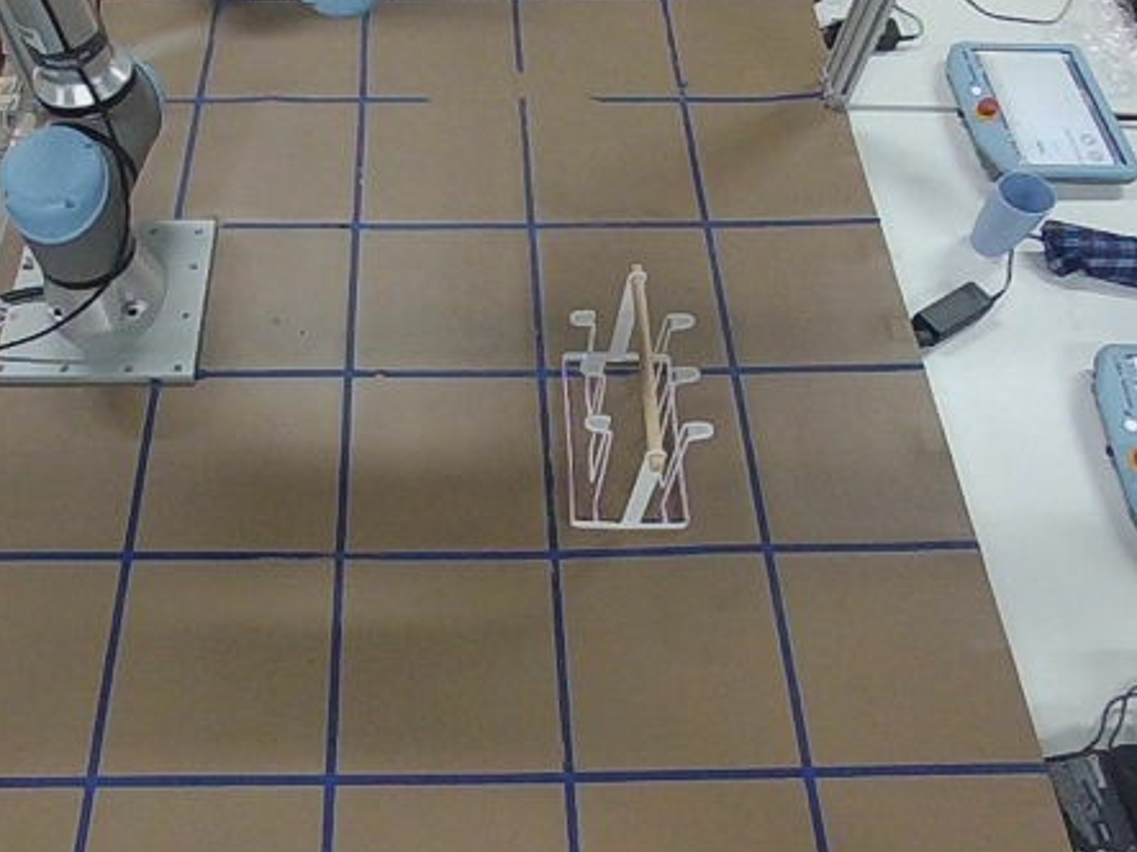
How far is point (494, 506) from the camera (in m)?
1.09
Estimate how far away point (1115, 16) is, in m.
1.60
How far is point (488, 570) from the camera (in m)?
1.05
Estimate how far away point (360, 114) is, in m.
1.40
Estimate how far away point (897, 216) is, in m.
1.39
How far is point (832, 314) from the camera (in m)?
1.22
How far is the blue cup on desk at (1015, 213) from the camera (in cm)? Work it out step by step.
Physical span ≈ 12.2 cm
Endpoints: (994, 254), (1036, 172)
Span in pixels = √((1036 - 994)² + (254 - 172)²) = 92 px
Focal length ≈ 950 px
Distance = focal length × physical span / span in pixels = 950 × 12.2 / 92 = 126.0 cm
